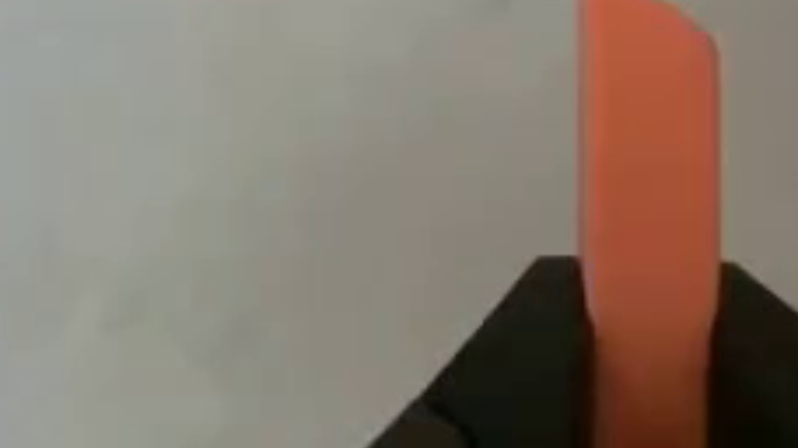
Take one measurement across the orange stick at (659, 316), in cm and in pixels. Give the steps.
Actual size ≈ 1.0 cm
Opposite edges: (589, 316), (715, 316)
Apparent size = 715 - 589 = 126 px
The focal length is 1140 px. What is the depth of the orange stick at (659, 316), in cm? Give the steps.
Depth = focal length × actual size / apparent size = 1140 × 1.0 / 126 = 9.0 cm
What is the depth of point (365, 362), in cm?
21.1
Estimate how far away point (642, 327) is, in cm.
9.1
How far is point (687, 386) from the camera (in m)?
0.091
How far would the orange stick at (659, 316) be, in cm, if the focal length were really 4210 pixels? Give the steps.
Depth = focal length × actual size / apparent size = 4210 × 1.0 / 126 = 33.4 cm
